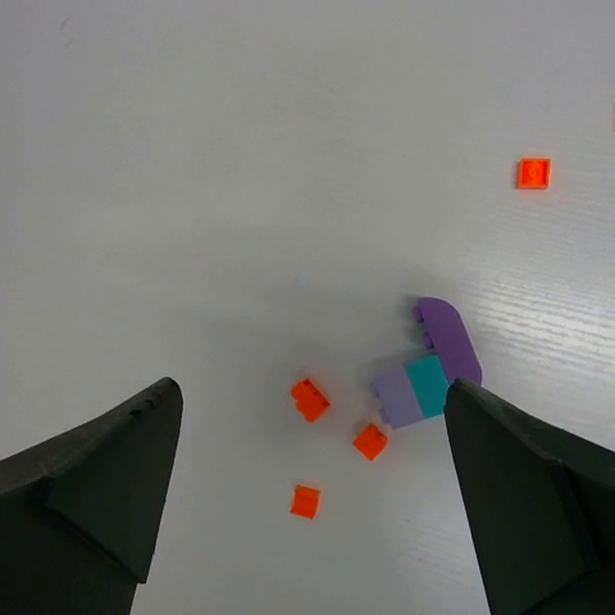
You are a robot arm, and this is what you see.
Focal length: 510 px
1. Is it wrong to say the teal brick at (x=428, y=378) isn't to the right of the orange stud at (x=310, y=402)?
yes
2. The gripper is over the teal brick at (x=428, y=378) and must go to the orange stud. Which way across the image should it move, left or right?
left
